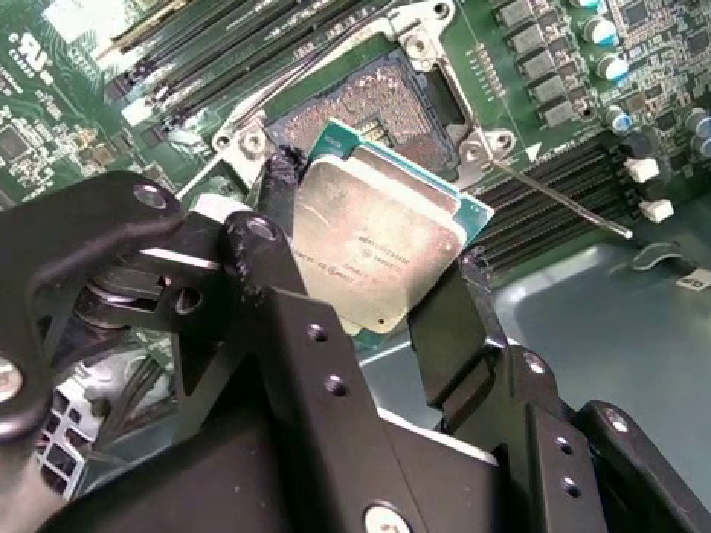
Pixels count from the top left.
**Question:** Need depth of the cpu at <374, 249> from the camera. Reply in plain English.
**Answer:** The camera sees the cpu at <374, 249> at a depth of 14.7 cm.

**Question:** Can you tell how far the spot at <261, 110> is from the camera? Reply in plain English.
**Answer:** By my estimate, the spot at <261, 110> is 22.7 cm from the camera.

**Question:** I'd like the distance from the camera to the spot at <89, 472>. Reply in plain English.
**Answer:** The distance between the camera and the spot at <89, 472> comes out to 30.9 cm.

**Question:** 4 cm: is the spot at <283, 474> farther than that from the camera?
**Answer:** yep

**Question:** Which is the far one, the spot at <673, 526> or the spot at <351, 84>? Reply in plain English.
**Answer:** Of the spot at <673, 526> and the spot at <351, 84>, the one farther from the camera is the spot at <351, 84>.

